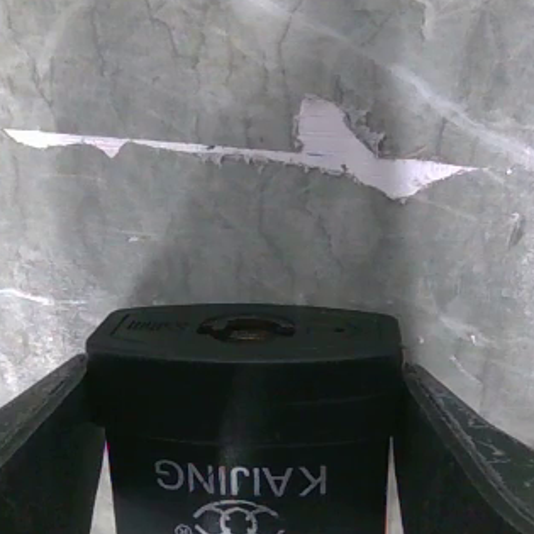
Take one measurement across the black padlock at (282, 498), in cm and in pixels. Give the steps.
True span ≈ 5.0 cm
Endpoints: (114, 498), (385, 498)
Span in the image = 385 - 114 = 271 px
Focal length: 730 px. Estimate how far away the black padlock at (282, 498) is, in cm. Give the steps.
Depth = focal length * true span / span in the image = 730 * 5.0 / 271 = 13.5 cm
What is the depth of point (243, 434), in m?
0.126
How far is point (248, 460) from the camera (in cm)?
12.8
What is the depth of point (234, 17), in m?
0.133
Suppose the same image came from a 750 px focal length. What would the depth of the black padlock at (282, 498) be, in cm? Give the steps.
Depth = focal length * true span / span in the image = 750 * 5.0 / 271 = 13.8 cm
